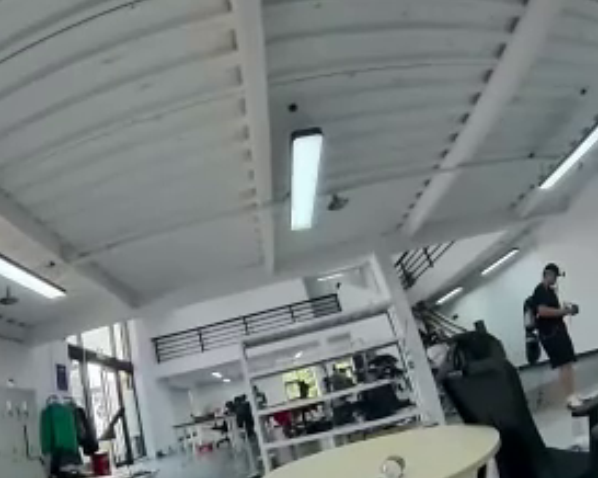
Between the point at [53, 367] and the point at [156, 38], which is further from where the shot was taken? point at [53, 367]
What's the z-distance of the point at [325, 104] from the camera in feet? 7.7
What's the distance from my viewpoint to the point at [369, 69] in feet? 7.2
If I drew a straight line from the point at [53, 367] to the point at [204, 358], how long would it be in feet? 8.6
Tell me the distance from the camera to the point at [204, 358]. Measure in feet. 18.0
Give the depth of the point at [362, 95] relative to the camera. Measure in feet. 7.8
